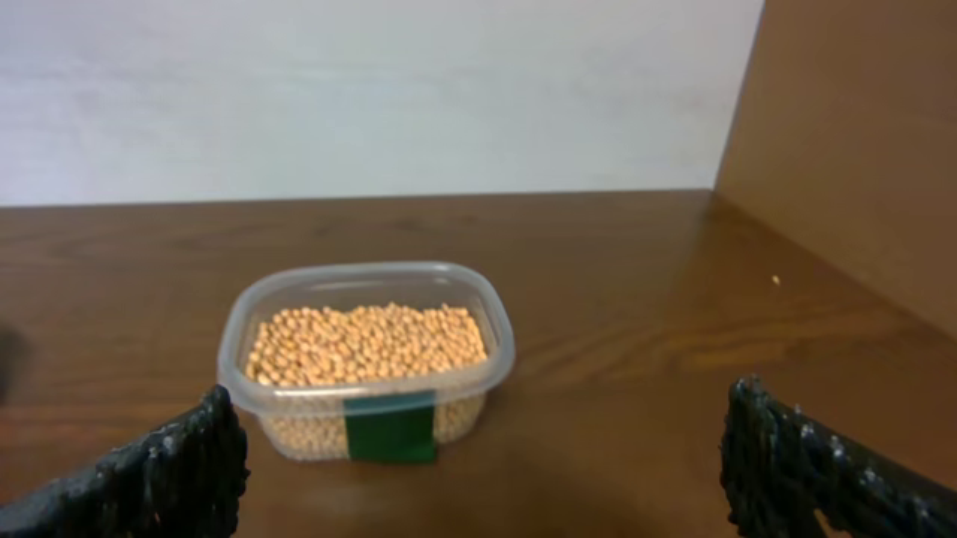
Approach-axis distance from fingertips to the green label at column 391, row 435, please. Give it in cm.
The forward offset of the green label at column 391, row 435 from the gripper's fingertips along the tool axis is 12.6 centimeters.
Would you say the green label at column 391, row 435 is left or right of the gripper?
With the gripper as reference, the green label at column 391, row 435 sits to the left.
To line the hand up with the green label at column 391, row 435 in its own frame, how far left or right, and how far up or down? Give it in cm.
The sideways and vertical offset from the gripper's axis to the green label at column 391, row 435 is 4.5 centimeters to the left and 11.9 centimeters down.
